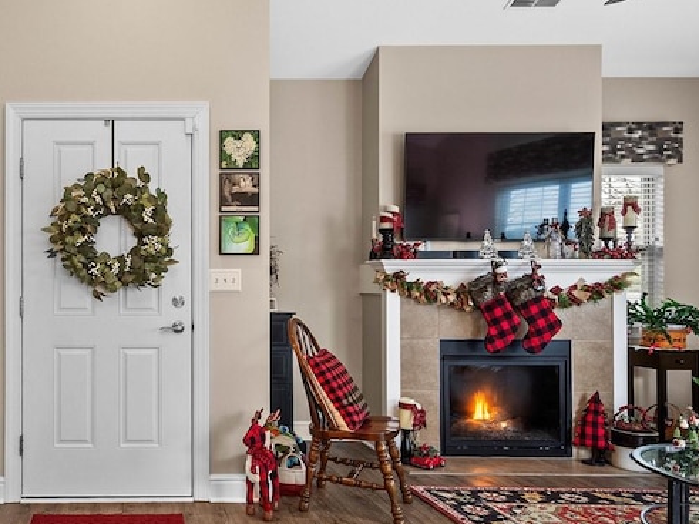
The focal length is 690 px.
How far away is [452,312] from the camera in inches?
181

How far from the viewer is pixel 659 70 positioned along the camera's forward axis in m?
5.55

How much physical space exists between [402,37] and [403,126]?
0.60m

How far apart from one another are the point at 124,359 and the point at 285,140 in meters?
2.48

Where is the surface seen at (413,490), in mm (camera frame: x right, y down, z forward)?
(343, 1228, 3722)

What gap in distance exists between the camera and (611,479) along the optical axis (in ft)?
13.4

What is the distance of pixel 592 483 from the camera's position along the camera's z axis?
13.1 feet

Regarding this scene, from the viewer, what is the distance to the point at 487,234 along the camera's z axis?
4606mm

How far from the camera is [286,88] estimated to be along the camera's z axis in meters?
5.45

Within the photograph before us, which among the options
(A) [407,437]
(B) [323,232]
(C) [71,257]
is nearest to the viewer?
(C) [71,257]

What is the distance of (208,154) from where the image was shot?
3.56m

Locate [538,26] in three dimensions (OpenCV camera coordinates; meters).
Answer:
(1.26, -1.57, 4.71)

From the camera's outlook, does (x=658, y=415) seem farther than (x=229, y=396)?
Yes

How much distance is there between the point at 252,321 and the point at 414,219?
175cm

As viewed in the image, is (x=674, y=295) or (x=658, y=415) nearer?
(x=658, y=415)

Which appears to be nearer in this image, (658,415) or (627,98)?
(658,415)

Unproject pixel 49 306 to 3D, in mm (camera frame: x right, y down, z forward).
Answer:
(-1526, 228, 3478)

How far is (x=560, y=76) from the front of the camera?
4.99 meters

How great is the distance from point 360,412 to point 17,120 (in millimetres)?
2271

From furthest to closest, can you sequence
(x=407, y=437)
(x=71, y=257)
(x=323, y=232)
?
(x=323, y=232)
(x=407, y=437)
(x=71, y=257)

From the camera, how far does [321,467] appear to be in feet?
11.9

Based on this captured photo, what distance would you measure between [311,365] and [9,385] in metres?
1.53

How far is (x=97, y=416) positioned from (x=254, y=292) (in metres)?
1.01
